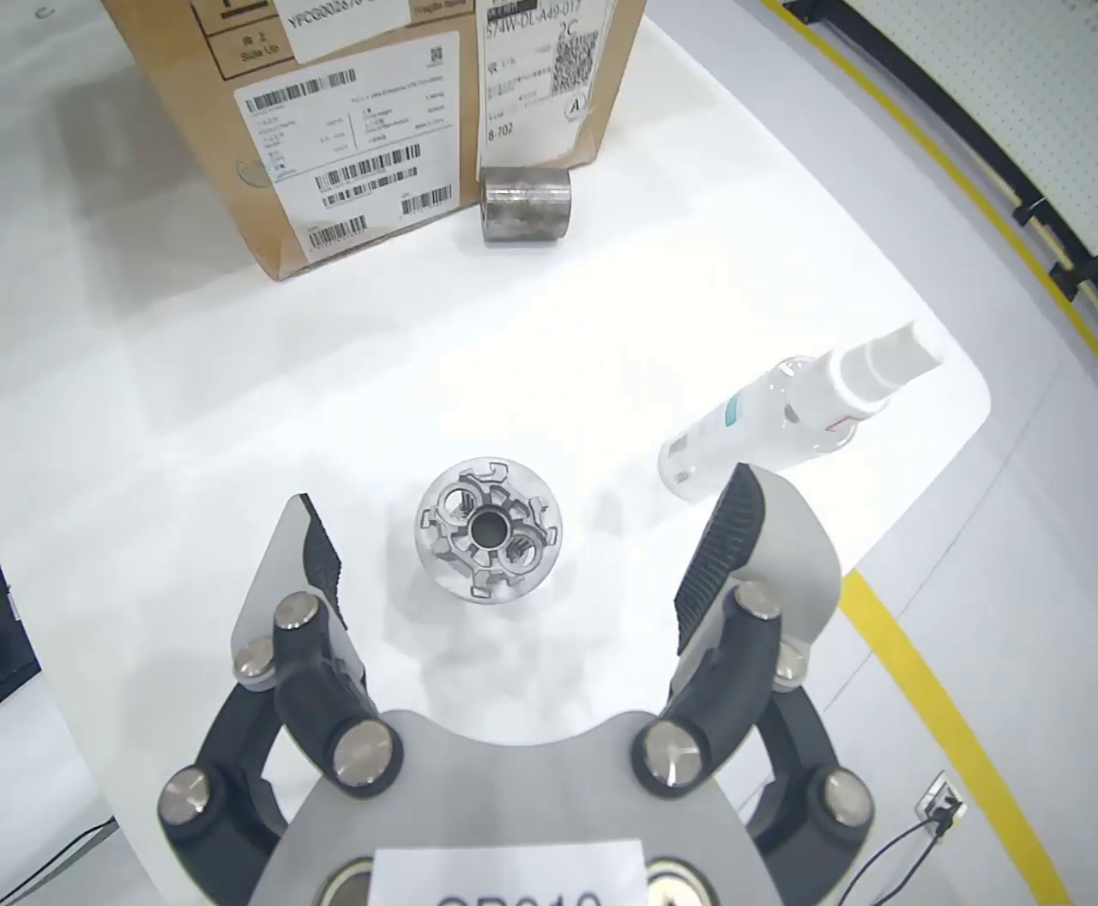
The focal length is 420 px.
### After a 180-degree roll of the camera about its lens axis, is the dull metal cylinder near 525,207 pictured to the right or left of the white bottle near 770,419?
Right.

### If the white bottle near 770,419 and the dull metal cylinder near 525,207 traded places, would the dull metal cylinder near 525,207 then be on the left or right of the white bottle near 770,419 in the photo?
Right.

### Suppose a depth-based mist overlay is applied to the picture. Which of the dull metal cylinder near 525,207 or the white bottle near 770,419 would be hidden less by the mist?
The white bottle.

